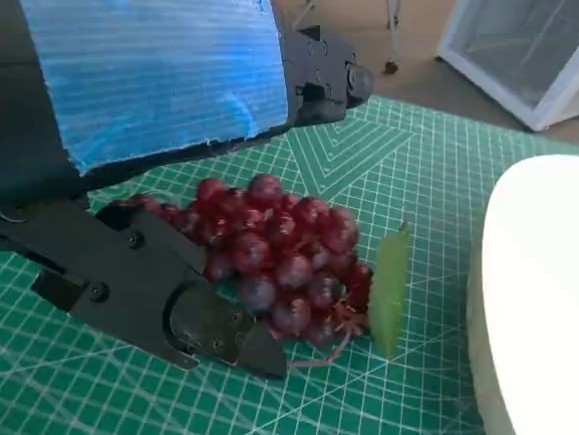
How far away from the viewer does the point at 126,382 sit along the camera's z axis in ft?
0.592

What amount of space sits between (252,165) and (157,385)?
0.154 m

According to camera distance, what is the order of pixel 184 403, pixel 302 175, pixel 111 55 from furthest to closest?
1. pixel 302 175
2. pixel 184 403
3. pixel 111 55

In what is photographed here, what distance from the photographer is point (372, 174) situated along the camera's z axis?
0.289 metres

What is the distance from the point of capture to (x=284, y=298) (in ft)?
0.581

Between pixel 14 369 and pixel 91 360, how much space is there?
0.032 m

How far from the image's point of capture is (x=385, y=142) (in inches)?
12.42

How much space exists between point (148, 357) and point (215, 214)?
0.246 ft

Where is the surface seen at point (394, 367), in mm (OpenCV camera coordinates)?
(54, 76, 200)

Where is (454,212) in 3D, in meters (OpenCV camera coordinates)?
(0.116, -0.004, 0.276)

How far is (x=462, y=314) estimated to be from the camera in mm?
224

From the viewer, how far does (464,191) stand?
291 millimetres

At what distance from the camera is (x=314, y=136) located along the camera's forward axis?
308 millimetres

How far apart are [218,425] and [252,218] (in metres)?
0.093

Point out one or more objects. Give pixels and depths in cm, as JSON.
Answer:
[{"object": "grapes", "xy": [276, 254], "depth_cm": 18.1}]

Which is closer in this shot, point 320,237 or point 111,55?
point 111,55

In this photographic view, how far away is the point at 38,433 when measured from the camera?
0.164 meters
